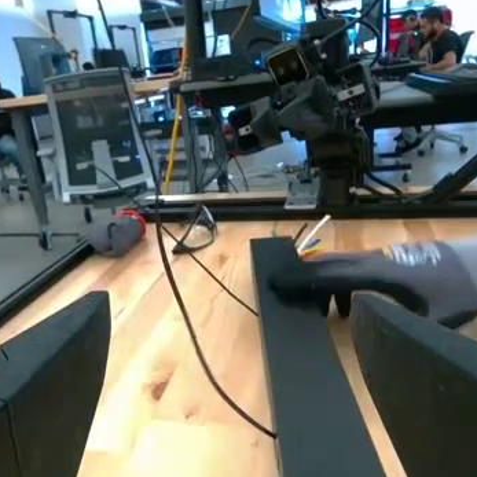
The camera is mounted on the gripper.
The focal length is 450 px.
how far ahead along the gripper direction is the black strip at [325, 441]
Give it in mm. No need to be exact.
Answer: To be level with the black strip at [325, 441], the gripper must still advance 72 millimetres.
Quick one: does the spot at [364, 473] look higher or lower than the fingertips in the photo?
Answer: In the photo, the spot at [364, 473] appears lower than the fingertips.
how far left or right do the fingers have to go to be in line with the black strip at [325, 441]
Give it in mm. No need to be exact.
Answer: Laterally, the black strip at [325, 441] lies away from the gripper tips by 51 millimetres to the right.
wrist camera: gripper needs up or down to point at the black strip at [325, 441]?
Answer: Pointing the TCP at the black strip at [325, 441] means moving it in the image down.
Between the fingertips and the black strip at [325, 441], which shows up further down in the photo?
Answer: In the photo, the black strip at [325, 441] appears further down.
